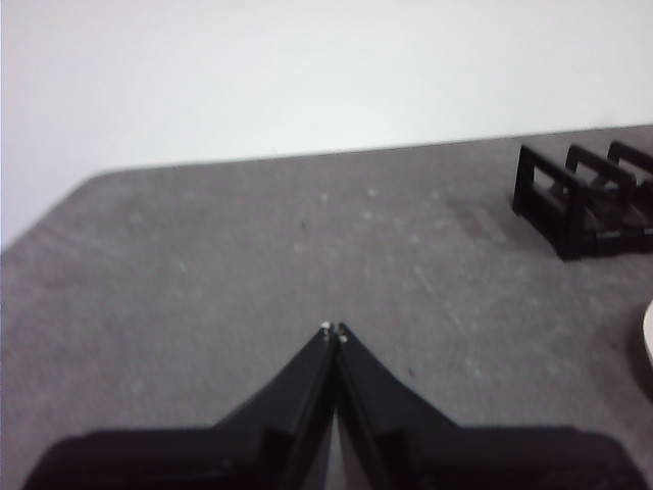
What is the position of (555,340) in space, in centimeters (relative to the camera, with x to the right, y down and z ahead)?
(16.1, 6.9, 33.8)

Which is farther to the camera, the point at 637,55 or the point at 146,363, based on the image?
the point at 637,55

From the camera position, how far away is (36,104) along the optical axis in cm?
69.2

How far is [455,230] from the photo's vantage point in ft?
1.636

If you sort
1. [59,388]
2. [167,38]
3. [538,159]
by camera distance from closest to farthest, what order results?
[59,388], [538,159], [167,38]

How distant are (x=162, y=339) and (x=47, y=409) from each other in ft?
0.284

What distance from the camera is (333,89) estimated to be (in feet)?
2.372

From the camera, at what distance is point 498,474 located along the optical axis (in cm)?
5.2

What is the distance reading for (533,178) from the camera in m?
0.507

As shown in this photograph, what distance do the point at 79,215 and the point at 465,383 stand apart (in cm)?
51.1

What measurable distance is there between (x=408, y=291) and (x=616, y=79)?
0.621 m

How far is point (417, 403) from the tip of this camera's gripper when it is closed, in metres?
0.048

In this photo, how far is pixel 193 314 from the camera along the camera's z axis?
1.276 feet

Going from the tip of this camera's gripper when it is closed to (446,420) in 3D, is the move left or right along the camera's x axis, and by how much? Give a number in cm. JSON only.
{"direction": "right", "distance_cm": 2.0}

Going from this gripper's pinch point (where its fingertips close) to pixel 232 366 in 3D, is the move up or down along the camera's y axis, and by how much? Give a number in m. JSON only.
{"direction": "down", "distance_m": 0.060}

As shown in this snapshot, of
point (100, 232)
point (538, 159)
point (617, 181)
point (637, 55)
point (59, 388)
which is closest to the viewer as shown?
point (59, 388)

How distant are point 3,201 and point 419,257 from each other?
69.3 cm

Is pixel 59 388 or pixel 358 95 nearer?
pixel 59 388

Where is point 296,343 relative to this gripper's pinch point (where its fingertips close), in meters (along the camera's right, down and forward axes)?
(-0.028, 0.047, 0.218)

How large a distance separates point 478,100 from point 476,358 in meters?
0.548

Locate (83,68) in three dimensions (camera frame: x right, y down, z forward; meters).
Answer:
(-0.364, -0.257, 0.676)

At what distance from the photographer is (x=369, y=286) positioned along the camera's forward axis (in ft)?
1.353

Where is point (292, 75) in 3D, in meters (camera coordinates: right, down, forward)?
(-0.064, -0.260, 0.708)

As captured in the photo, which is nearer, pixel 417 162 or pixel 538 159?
pixel 538 159

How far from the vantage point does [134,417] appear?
0.298 metres

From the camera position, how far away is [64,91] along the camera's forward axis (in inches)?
27.07

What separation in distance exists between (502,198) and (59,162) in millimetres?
662
